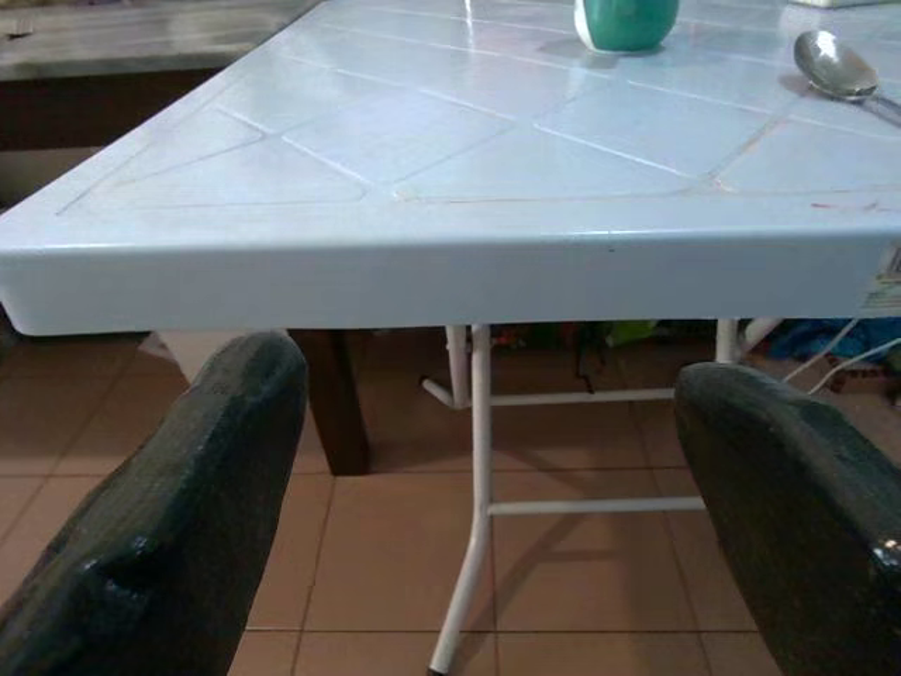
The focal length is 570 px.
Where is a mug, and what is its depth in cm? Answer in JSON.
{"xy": [625, 21], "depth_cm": 41.1}
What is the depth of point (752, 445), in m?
0.079
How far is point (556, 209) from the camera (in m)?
0.229
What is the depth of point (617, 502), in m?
0.874
